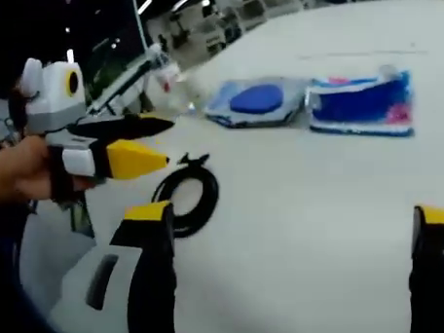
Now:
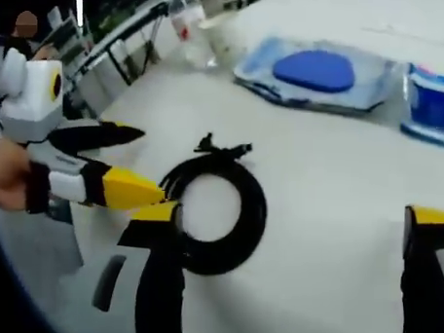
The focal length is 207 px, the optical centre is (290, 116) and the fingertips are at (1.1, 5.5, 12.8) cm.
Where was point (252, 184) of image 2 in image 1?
[211, 181]
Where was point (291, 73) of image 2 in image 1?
[239, 105]
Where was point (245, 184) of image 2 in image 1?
[207, 182]
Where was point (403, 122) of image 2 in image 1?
[310, 122]
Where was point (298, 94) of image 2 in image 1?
[241, 119]
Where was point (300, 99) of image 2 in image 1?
[241, 122]
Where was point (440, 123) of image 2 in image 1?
[342, 116]
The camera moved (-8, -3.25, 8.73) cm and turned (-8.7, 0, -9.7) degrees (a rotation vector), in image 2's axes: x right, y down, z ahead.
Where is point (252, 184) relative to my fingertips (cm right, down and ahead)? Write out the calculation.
Match in image 1: (211, 181)
Lens distortion: noticeable, but triangulation still works here
With the camera's turn undone = (211, 181) rotated by (8.7, 0, 9.7) degrees = (206, 134)
Shift in y = 134 - 184 = -50 px
Pixels from centre = 134 - 116 = 18 px
Depth = (focal length · move down - pixels from centre · move ahead) / shift = (207 · (-3.25) - 18 · 8.73) / (-50) = (-672.75 - 157.14) / (-50) = -829.89 / (-50) = 16.6 cm
Right of the camera ≈ -3.2 cm
Down from the camera ≈ 5.7 cm
Offset = (right, down, depth) - fingertips = (-3.2, 5.7, 16.6) - (1.1, 5.5, 12.8) = (-4.3, 0.2, 3.8) cm
Between the fingers? no
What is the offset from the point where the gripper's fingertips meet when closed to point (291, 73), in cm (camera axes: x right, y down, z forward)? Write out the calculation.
Match in image 1: (239, 105)
Lens distortion: small
With the camera's turn undone = (239, 105) rotated by (8.7, 0, 9.7) degrees = (243, 64)
Shift in x = 243 - 291 = -48 px
Pixels from centre = 243 - 290 = -47 px
Depth = (focal length · move right - pixels from centre · move ahead) / shift = (207 · (-8) - (-47) · 8.73) / (-48) = (-1656 - (-410.31)) / (-48) = -1245.69 / (-48) = 26.0 cm
Right of the camera = (x - centre x) · depth / focal length = (291 - 290) · 26.0 / 207 = 0.1 cm
Down from the camera = (y - centre y) · depth / focal length = (73 - 116) · 26.0 / 207 = -5.4 cm
Offset = (right, down, depth) - fingertips = (0.1, -5.4, 26.0) - (1.1, 5.5, 12.8) = (-1.0, -10.9, 13.2) cm
Between the fingers? no
